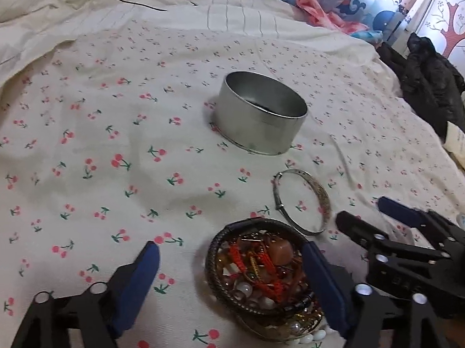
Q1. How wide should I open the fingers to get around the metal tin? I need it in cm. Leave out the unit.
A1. 8.8

